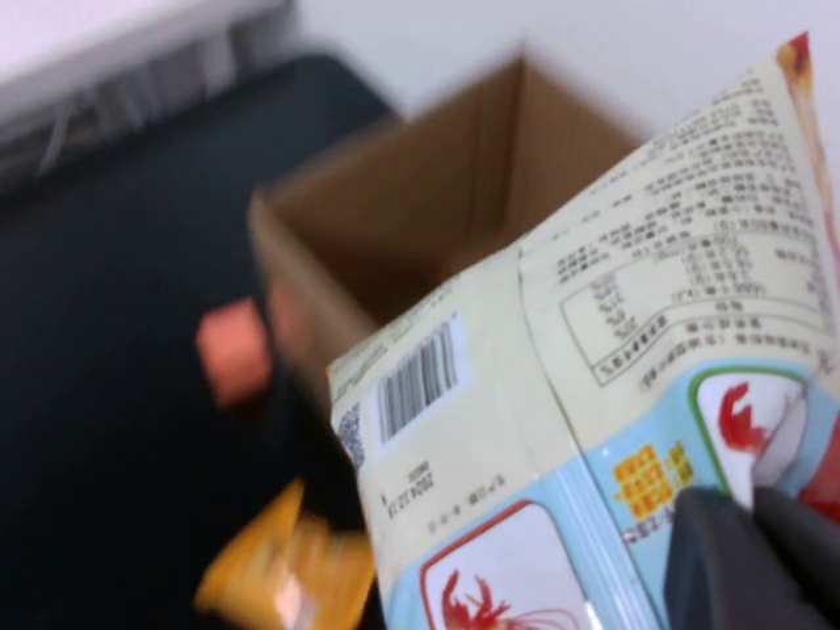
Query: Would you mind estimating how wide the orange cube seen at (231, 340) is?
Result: It's about 0.046 m across.
